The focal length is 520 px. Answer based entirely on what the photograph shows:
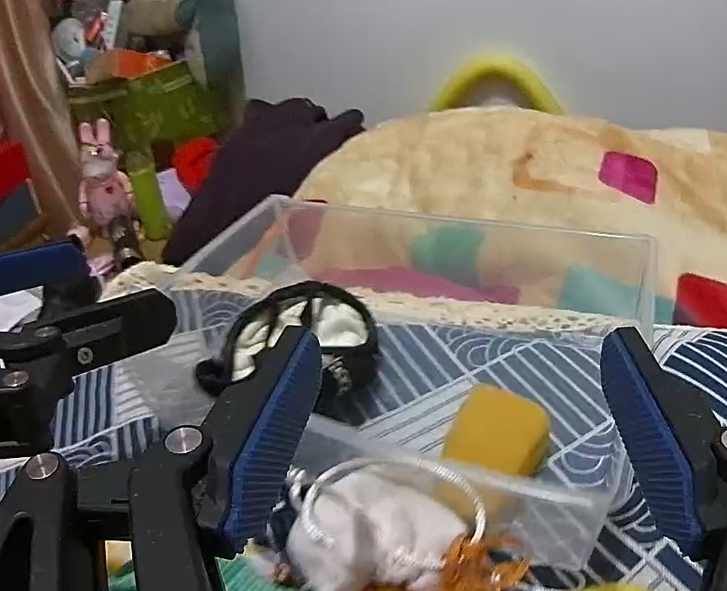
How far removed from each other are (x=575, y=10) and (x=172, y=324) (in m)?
1.417

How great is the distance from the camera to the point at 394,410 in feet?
0.916

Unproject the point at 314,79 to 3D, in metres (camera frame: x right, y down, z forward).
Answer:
(-0.183, -0.711, 1.636)

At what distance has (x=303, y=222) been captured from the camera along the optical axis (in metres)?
0.358

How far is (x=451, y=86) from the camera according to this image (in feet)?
4.718

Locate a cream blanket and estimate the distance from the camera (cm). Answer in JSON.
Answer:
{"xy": [557, 174], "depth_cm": 63.4}

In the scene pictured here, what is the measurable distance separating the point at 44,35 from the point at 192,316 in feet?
5.806

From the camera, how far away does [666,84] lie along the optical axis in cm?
118.1

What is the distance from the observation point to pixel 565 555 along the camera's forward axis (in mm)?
178

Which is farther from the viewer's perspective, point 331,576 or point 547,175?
point 547,175

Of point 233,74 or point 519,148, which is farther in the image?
point 233,74

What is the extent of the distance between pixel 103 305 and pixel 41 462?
0.080 metres

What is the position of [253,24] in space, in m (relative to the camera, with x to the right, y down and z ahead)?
(-0.412, -0.904, 1.595)

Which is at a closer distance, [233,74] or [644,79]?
[644,79]

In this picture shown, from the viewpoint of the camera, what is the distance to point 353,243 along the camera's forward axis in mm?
347

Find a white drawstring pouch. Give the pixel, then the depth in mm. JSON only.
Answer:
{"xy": [389, 545], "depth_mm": 152}

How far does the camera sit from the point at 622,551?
181 mm

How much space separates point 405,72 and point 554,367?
141.5cm

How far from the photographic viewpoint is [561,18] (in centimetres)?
120.2

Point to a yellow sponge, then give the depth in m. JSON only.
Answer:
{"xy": [498, 427], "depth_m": 0.217}
